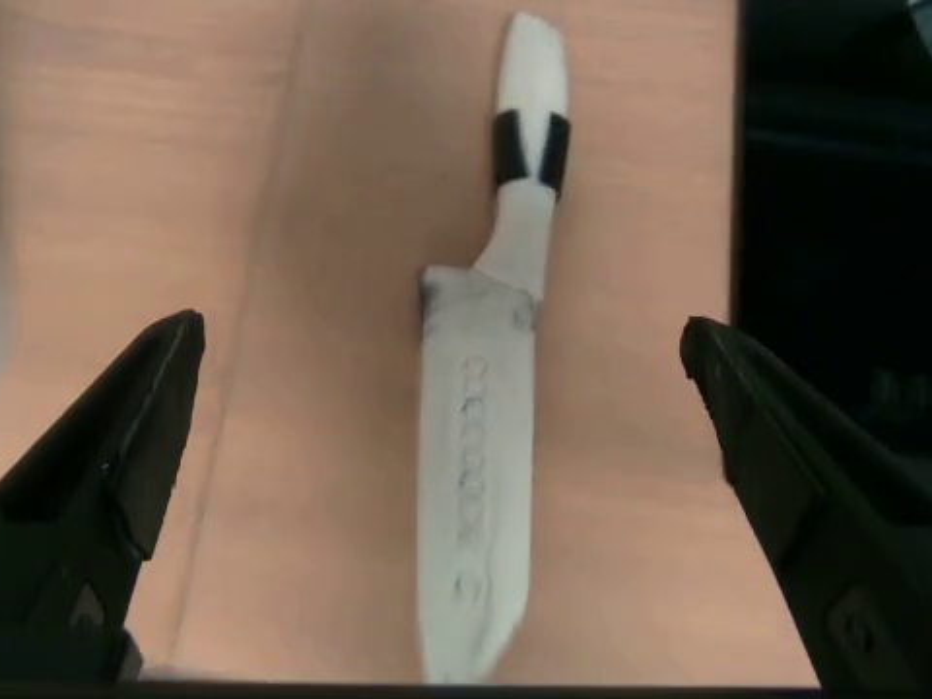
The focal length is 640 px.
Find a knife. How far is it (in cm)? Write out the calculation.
Location: (472, 466)
Opposite edges: (422, 343), (535, 352)
Apparent span = sqrt((535 - 422)**2 + (352 - 343)**2) = 113 px
Real span ~ 4.6 cm
Distance from the camera = focal length * real span / apparent span = 640 * 4.6 / 113 = 26.1 cm
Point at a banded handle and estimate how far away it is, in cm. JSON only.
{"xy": [532, 117], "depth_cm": 27.4}
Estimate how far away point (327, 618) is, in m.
0.244
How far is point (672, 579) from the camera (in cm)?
24.7
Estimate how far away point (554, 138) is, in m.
0.274
